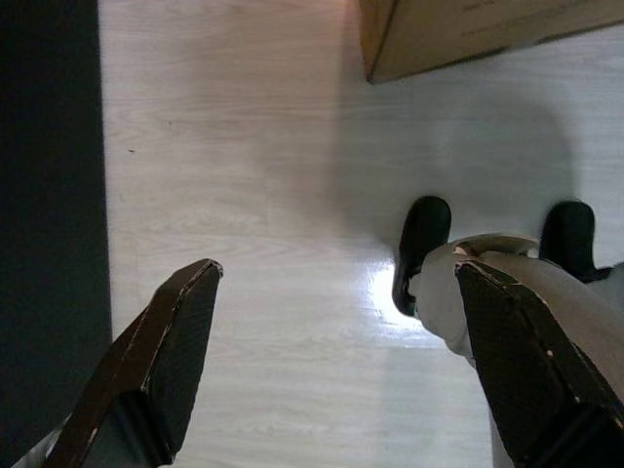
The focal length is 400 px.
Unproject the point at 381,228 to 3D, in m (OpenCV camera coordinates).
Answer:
(0.108, -0.005, 0.648)

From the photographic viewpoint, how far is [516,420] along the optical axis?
8.2cm

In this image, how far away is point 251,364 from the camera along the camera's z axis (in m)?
0.70

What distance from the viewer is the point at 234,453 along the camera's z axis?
0.74 metres

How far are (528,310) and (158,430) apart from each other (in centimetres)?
7.7

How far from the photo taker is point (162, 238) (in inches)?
27.18

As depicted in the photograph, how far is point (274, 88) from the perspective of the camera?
25.06 inches

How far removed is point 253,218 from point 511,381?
23.65 inches

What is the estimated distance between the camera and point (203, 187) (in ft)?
2.20

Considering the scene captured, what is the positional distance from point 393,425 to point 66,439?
73.6 centimetres

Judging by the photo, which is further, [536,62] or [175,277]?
[536,62]

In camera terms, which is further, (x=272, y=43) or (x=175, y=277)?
(x=272, y=43)

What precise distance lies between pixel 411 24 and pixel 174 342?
1.240 feet

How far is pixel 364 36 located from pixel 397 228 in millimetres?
294

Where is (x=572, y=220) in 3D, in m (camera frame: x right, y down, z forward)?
(0.387, -0.016, 0.591)

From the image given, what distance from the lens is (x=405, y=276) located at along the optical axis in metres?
0.62

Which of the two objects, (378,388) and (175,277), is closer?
(175,277)

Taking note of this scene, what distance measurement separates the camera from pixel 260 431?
0.73 m

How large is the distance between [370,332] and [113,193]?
0.51 m

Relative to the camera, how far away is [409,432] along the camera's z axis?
2.304ft

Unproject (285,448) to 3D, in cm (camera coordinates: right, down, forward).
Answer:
(-5.6, 40.0, 72.8)
